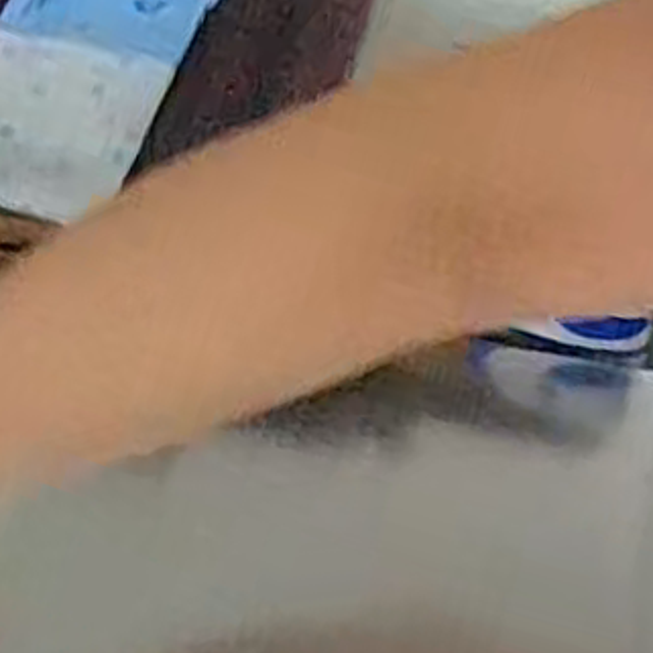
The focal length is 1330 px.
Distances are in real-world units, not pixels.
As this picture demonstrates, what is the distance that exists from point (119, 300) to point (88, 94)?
183mm

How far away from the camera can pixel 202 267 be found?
335 millimetres

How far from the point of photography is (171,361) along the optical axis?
1.153ft

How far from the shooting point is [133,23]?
525 mm

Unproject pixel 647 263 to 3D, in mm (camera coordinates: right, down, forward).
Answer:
(71, -14, 298)

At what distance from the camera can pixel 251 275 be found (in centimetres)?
33.3

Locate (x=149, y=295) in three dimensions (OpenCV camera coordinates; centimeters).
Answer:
(-4.6, -0.8, 34.2)

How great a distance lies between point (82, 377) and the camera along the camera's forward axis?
13.98 inches

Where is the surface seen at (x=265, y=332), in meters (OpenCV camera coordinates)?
(-0.016, 0.001, 0.343)

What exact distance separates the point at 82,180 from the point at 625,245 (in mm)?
248

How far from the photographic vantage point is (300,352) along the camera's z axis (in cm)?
34.8

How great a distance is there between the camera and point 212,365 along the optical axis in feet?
1.151

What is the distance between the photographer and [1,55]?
1.693 feet

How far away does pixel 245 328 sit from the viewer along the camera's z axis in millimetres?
343
